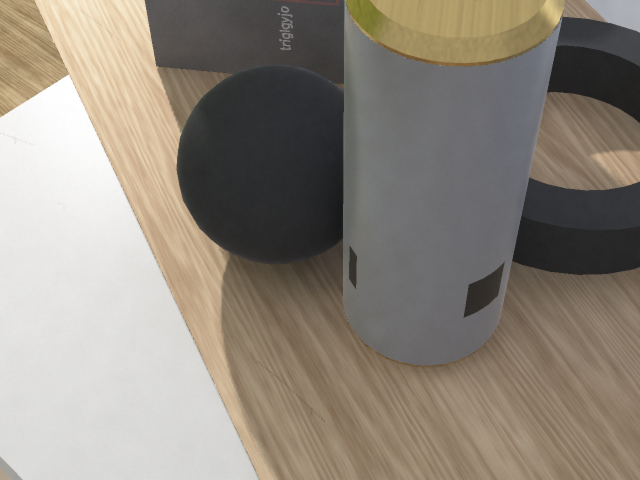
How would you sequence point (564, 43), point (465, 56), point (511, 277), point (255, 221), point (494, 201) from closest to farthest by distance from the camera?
point (465, 56) < point (494, 201) < point (255, 221) < point (511, 277) < point (564, 43)

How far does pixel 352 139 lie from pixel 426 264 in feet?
0.140

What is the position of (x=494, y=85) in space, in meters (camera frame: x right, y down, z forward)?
(0.041, -0.036, 0.240)

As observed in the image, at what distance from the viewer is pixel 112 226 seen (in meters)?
0.377

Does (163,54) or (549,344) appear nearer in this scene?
(549,344)

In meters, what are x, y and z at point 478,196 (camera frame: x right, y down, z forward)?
(0.041, -0.011, 0.270)

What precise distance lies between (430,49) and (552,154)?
0.174m

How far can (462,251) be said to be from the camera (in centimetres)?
28.7

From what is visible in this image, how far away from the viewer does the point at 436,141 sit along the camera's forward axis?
0.253 meters

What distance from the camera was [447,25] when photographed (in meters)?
0.236

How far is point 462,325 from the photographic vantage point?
316 millimetres

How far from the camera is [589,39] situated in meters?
0.402

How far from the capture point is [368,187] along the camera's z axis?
10.98 inches

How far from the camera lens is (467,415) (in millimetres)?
324

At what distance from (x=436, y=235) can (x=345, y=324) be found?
0.249ft

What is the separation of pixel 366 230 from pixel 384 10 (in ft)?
0.241

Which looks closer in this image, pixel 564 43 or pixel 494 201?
pixel 494 201

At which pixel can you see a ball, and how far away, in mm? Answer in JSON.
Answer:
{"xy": [266, 164], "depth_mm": 314}
